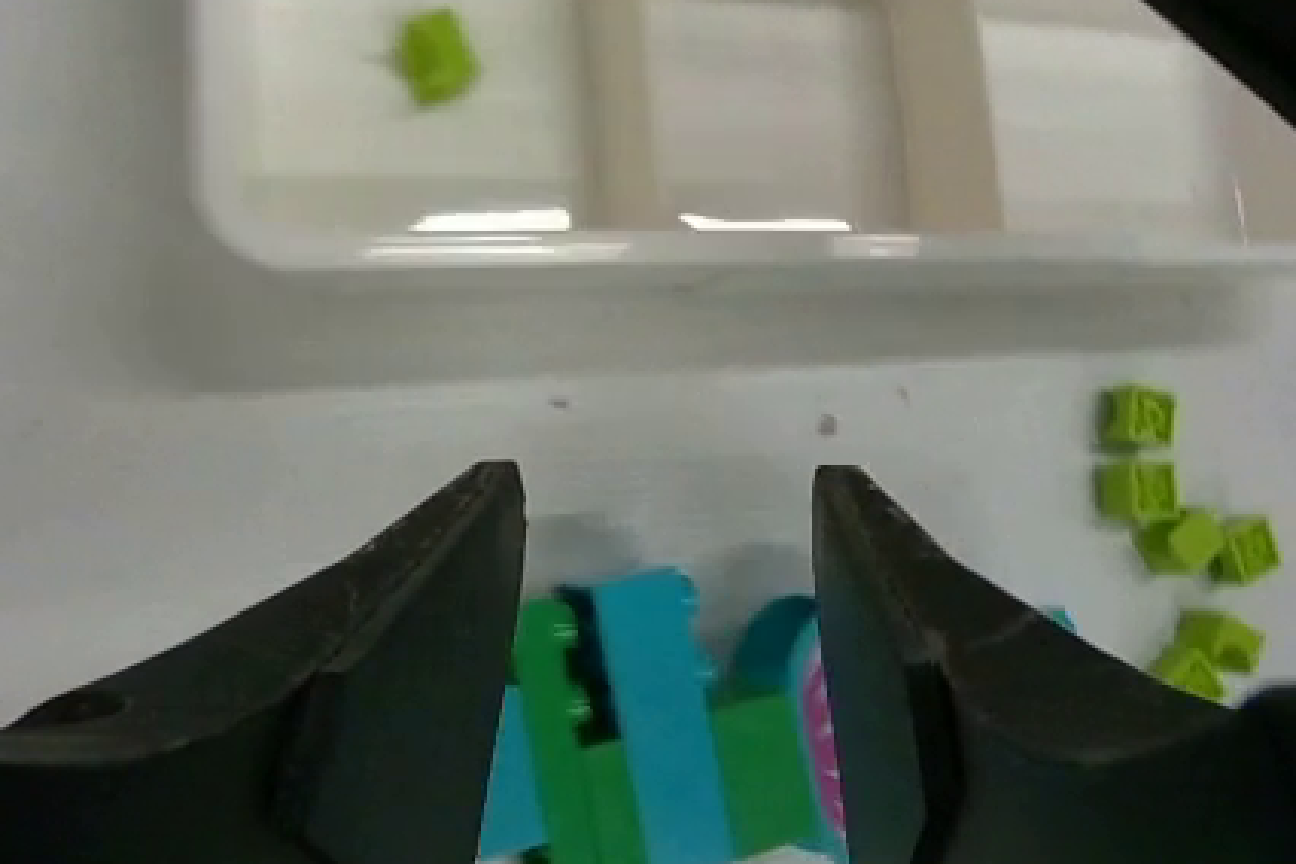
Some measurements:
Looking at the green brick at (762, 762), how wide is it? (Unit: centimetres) Close to 1.8 cm.
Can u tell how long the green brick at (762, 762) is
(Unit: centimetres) I'd guess 3.1 cm.
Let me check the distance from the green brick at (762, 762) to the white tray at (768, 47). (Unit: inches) Straight line: 7.0 in.
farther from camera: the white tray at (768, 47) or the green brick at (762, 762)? The white tray is farther.
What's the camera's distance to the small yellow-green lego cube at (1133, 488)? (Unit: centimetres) Somewhere near 32.4 cm.
